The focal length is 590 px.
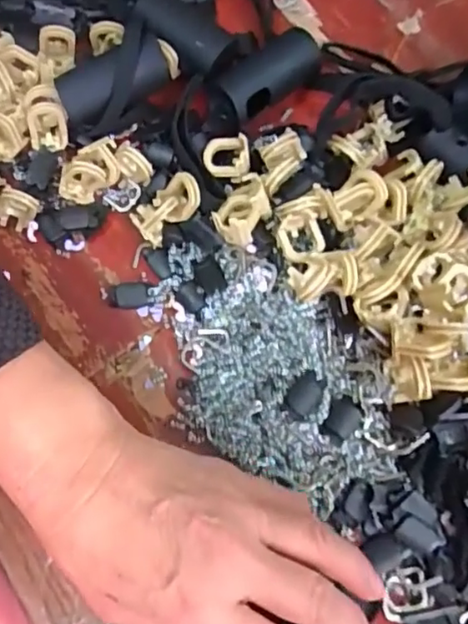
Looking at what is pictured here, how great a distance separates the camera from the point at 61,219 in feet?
1.049

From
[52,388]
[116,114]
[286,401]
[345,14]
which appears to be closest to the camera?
[52,388]

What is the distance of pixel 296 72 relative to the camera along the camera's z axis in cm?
35.1

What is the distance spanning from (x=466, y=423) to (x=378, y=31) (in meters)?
0.239

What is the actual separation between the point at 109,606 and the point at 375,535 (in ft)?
0.453

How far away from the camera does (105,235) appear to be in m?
0.324

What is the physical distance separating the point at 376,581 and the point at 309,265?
0.485 ft

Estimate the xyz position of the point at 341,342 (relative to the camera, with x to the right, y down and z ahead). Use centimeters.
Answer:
(5.1, 1.6, 31.2)

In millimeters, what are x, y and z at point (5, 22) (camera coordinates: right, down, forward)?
(-138, -173, 339)

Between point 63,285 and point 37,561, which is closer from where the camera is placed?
point 37,561

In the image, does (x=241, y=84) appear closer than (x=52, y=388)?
No

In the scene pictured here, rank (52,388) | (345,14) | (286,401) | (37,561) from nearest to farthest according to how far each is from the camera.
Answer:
(52,388) < (37,561) < (286,401) < (345,14)

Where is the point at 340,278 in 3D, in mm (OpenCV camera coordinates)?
(50, -16, 310)

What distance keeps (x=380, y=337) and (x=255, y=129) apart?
136 mm

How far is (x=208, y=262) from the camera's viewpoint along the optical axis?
316mm

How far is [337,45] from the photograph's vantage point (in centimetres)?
37.3

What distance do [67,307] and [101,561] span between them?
0.487ft

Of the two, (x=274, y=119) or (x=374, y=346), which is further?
(x=274, y=119)

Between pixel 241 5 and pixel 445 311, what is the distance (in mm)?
234

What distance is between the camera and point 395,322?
0.298 meters

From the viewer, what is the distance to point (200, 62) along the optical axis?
337mm

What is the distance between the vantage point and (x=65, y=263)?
31.9 centimetres

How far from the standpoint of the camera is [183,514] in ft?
0.692
